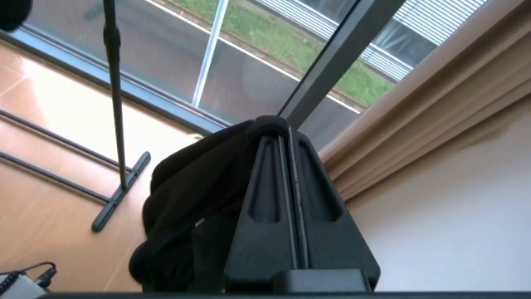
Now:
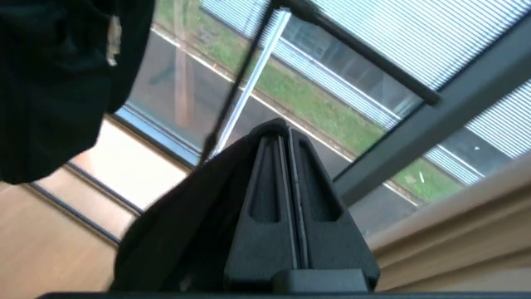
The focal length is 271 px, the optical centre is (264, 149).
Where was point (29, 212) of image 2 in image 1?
out of view
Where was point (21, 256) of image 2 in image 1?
out of view
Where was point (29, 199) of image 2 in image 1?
out of view
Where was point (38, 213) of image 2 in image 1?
out of view
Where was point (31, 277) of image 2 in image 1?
out of view
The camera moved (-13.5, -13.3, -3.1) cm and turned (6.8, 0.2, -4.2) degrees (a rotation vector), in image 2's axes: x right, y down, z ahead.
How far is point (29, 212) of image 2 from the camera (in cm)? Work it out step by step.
Same point in image 1: out of view, so can't triangulate
Estimated depth ≈ 97.4 cm
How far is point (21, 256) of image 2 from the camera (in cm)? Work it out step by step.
Same point in image 1: out of view, so can't triangulate
Estimated depth ≈ 90.8 cm
